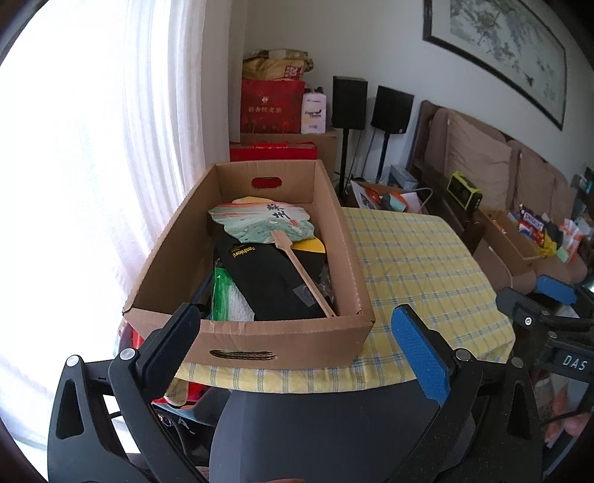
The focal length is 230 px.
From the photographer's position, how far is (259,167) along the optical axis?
0.475 meters

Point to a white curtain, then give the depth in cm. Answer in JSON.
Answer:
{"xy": [111, 148], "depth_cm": 29.2}

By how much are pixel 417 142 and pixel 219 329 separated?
132.6cm

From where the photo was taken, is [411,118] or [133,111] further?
[411,118]

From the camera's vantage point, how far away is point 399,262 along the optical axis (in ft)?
1.309

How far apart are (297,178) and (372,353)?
1.248 feet

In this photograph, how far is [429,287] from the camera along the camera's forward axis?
1.148ft

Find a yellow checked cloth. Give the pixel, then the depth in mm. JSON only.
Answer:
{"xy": [415, 260], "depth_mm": 405}

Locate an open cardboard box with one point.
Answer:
(334,223)

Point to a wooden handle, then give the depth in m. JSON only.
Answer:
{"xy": [301, 269], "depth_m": 0.316}

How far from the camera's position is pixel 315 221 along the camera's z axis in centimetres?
47.3

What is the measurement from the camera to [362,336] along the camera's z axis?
0.613 ft

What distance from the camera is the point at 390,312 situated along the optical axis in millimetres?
313

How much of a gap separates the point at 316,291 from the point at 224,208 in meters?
0.253

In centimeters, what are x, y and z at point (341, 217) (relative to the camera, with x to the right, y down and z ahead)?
(6.1, -2.9, 29.6)

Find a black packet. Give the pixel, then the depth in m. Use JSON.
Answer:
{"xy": [274, 282], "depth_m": 0.296}

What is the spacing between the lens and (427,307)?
31.6 centimetres

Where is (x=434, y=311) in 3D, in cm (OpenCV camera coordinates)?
(22.7, 11.6, 31.0)

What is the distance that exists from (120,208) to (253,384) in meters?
0.402

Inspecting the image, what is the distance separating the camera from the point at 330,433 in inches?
7.29

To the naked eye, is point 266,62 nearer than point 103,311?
No

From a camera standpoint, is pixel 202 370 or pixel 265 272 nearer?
pixel 202 370
